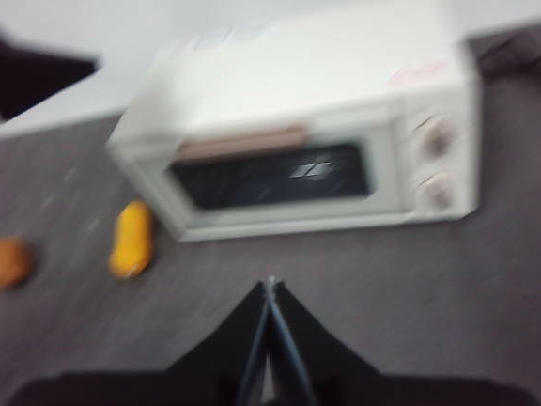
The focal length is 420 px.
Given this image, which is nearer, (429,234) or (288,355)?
(288,355)

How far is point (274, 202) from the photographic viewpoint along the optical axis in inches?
19.86

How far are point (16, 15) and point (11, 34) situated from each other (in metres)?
0.045

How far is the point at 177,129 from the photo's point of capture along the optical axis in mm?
423

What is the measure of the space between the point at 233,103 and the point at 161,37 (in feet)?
1.559

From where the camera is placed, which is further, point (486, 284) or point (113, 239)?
point (113, 239)

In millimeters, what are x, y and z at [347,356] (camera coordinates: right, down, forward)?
(16, 31, 86)

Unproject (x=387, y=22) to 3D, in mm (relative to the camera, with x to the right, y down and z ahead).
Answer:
(124, -192, 453)

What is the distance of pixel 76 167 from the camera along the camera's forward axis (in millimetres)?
812

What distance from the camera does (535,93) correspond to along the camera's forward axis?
617mm

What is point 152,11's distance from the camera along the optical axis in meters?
0.778

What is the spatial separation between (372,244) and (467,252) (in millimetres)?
104

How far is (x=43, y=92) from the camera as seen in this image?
0.917ft

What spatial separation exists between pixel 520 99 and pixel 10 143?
3.275ft

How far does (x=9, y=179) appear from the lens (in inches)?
33.23

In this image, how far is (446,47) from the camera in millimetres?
391

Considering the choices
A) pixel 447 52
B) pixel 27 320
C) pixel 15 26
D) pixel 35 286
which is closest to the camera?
pixel 447 52

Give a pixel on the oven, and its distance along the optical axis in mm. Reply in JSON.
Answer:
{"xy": [303, 145], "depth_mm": 392}
